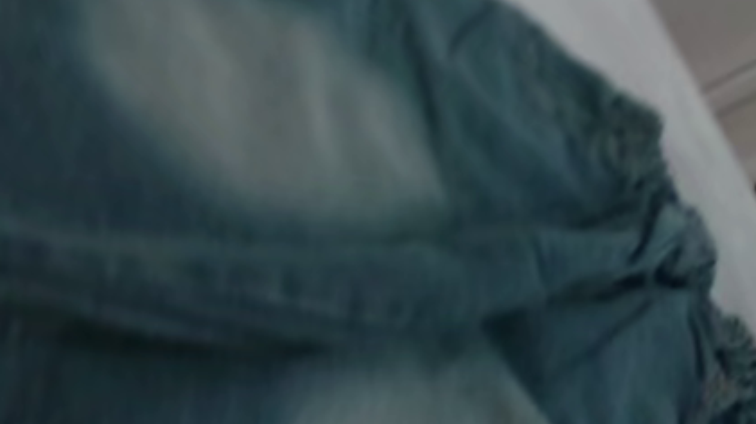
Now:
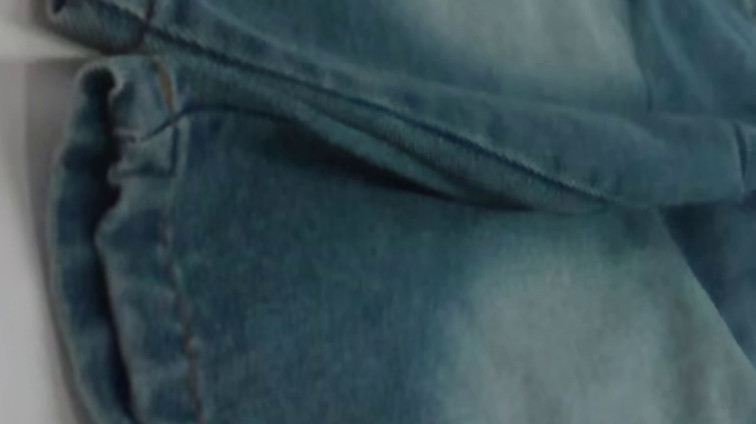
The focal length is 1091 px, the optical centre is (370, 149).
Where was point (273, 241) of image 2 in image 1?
out of view
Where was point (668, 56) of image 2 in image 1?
[471, 171]
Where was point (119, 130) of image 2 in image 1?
out of view
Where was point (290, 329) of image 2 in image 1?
out of view
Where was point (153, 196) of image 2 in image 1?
out of view
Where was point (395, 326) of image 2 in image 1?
out of view
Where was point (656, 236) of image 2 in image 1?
[472, 344]
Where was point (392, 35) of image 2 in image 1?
[187, 203]
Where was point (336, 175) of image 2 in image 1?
[135, 352]
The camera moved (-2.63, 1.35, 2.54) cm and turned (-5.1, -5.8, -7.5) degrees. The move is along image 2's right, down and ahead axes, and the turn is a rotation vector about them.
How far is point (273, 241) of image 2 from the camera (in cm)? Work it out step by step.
Match in image 1: out of view, so can't triangulate
Depth by eye ~ 22.3 cm
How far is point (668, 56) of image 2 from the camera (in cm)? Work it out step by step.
Match in image 1: (471, 171)
Lens distortion: small
With the camera's turn undone = (471, 171) rotated by (5.1, 5.8, 7.5) degrees = (586, 94)
Parallax in x = 586 - 668 = -82 px
Pixels from centre = 586 - 370 = 216 px
Depth = (focal length * move right - pixels from centre * move ahead) / parallax = (1091 * (-2.63) - 216 * 2.54) / (-82) = (-2869.33 - 548.64) / (-82) = -3417.97 / (-82) = 41.7 cm
